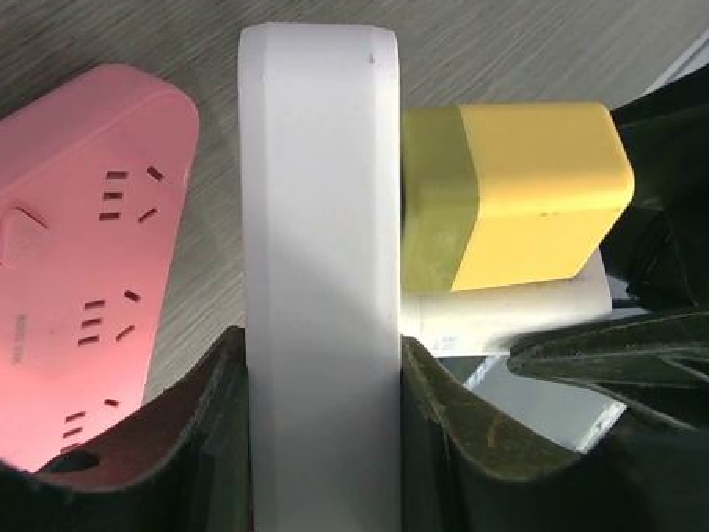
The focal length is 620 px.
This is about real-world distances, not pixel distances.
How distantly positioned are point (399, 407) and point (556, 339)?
0.199 ft

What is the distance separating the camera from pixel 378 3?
26.4 cm

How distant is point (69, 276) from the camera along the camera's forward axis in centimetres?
17.7

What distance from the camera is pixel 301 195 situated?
0.367 ft

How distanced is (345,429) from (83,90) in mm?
129

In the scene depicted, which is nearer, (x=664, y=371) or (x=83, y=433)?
(x=664, y=371)

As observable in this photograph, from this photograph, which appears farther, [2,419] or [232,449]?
[2,419]

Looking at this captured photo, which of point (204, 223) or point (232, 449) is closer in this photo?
point (232, 449)

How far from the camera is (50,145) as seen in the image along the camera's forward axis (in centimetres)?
16.1

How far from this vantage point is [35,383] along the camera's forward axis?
182mm

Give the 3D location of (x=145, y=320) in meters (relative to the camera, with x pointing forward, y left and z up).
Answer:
(0.211, 0.072, -0.019)

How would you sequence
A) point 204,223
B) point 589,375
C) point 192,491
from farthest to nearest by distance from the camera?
point 204,223
point 589,375
point 192,491

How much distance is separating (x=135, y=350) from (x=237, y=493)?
11.9 centimetres

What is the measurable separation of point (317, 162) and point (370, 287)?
2.5 cm

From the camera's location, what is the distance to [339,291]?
0.115 metres

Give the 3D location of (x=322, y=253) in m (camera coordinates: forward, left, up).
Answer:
(0.113, 0.006, 0.002)

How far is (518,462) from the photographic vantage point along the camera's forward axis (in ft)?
0.223

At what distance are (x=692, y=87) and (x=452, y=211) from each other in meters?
0.102

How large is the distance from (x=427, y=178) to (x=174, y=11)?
0.131 meters

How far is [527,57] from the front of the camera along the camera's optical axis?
362mm

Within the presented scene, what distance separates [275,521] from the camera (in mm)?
118

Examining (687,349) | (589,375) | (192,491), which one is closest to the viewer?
(192,491)

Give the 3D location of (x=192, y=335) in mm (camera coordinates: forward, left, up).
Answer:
(269, 71, -30)
